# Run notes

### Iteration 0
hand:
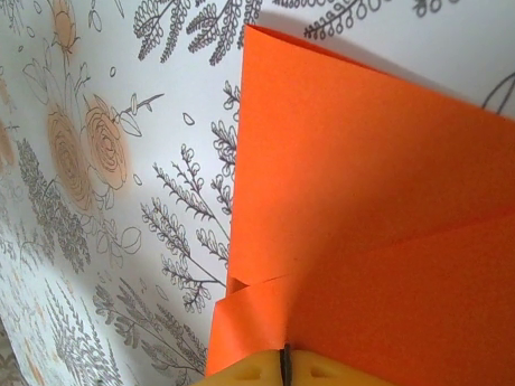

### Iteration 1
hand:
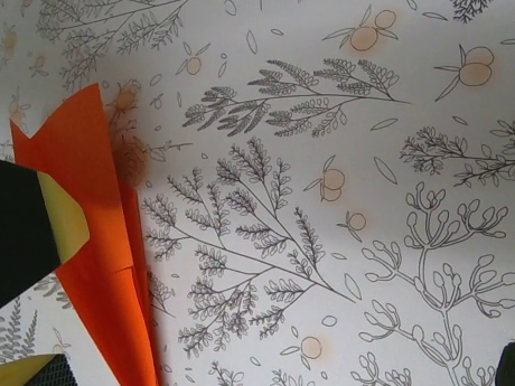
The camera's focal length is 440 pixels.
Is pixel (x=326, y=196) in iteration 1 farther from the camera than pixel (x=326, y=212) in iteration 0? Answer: yep
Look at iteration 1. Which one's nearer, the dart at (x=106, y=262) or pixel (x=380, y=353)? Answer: pixel (x=380, y=353)
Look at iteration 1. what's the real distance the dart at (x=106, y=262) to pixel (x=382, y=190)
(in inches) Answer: 5.6 in
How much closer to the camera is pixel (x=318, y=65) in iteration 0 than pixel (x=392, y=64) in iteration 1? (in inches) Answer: 4.3 in
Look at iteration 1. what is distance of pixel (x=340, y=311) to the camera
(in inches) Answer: 6.8 in
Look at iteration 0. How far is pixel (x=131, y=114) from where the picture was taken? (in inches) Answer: 4.7 in
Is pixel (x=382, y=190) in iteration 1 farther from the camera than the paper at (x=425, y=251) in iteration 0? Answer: yep
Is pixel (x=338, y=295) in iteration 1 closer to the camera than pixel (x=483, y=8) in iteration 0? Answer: nope
